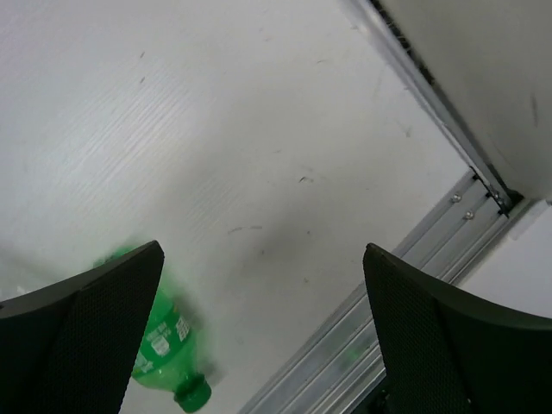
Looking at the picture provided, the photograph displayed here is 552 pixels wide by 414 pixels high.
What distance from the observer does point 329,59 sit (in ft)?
1.108

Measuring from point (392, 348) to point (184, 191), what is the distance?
253mm

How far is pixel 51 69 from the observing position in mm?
288

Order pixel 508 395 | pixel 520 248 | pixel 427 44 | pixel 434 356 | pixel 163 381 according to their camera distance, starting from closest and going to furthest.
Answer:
pixel 508 395 < pixel 434 356 < pixel 163 381 < pixel 427 44 < pixel 520 248

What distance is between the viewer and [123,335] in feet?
0.374

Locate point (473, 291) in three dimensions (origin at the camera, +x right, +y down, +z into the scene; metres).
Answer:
(0.236, 0.095, 0.400)

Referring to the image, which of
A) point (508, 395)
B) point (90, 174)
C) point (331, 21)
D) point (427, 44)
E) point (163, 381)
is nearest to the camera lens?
point (508, 395)

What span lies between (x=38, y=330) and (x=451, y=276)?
42.3 cm

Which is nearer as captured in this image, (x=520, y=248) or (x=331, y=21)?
(x=331, y=21)

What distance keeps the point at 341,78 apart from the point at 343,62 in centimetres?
1.6

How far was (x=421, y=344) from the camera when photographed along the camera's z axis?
0.297ft

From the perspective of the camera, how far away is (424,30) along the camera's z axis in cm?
35.6

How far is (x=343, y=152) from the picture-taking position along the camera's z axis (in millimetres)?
351

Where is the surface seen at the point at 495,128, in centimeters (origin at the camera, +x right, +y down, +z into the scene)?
(25.4, -9.6, 38.6)

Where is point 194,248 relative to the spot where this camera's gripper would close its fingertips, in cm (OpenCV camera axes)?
(-7.4, 1.9, 18.1)

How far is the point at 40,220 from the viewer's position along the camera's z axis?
0.299m

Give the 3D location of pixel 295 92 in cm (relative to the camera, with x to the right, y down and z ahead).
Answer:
(1.9, -11.8, 33.4)

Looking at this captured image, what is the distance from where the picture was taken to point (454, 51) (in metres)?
0.350

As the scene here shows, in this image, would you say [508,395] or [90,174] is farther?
[90,174]

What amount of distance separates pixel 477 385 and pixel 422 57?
1.281ft

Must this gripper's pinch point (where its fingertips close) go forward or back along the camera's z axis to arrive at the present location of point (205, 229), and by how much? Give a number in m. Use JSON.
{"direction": "forward", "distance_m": 0.181}

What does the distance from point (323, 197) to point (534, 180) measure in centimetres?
26.5

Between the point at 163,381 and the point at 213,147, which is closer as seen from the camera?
the point at 163,381

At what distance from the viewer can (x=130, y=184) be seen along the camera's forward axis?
31.2cm

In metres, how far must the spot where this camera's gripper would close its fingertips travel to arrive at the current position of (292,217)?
0.200

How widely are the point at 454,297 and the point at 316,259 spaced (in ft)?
0.893

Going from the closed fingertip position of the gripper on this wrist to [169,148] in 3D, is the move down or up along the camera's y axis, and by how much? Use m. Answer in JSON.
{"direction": "up", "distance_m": 0.076}
